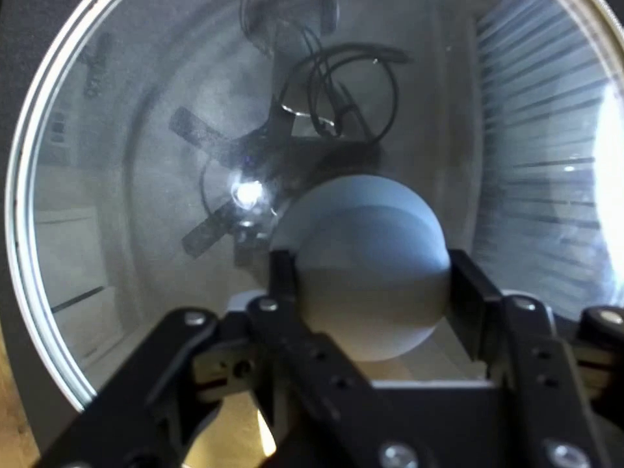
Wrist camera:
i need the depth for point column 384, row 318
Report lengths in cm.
15.5 cm

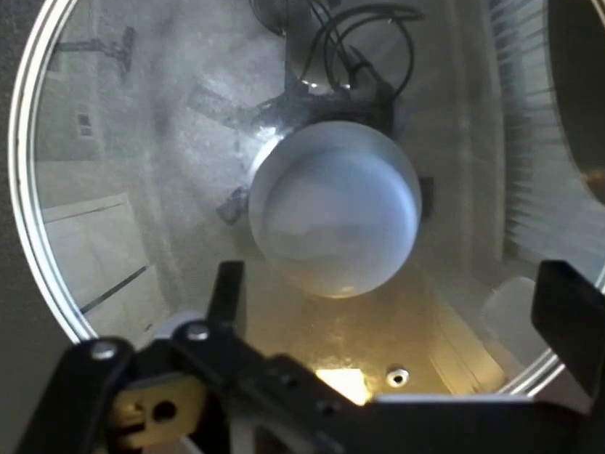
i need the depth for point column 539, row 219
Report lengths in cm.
23.4 cm

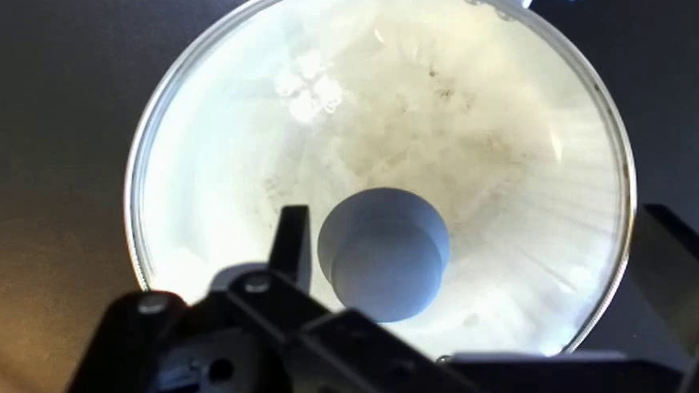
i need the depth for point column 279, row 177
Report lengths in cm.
38.4 cm

